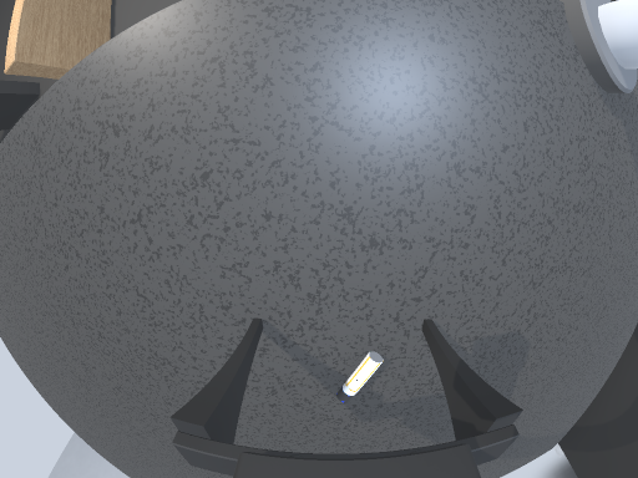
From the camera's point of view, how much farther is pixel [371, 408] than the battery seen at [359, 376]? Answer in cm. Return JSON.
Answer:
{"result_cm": 2.7}
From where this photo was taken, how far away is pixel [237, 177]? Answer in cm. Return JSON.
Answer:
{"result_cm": 11.6}
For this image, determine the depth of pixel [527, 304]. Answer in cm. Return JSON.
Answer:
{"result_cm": 14.4}
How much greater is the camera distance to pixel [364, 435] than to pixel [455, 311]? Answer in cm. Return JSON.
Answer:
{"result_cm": 4.6}
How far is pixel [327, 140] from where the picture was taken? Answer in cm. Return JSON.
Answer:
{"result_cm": 11.1}
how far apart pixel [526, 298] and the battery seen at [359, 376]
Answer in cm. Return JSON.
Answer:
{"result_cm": 12.9}
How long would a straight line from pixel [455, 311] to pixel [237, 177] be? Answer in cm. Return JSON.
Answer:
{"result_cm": 14.4}
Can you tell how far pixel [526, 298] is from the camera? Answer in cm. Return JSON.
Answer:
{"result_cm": 14.2}
